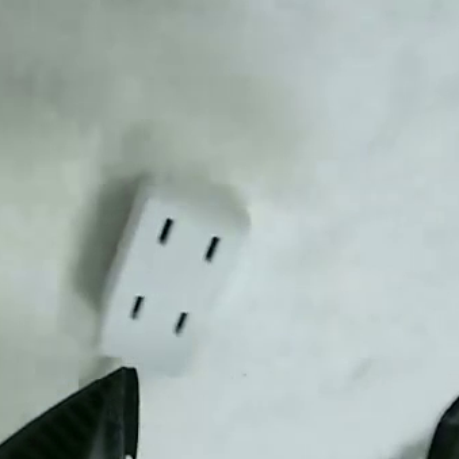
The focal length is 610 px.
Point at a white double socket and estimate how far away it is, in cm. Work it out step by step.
Location: (173, 274)
Endpoints: (114, 254), (219, 293)
Apparent span = sqrt((219 - 114)^2 + (293 - 254)^2) = 112 px
True span ≈ 3.3 cm
Distance = focal length * true span / apparent span = 610 * 3.3 / 112 = 18.0 cm
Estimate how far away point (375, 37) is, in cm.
15.1
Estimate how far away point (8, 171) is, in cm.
17.2
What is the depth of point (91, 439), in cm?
11.2
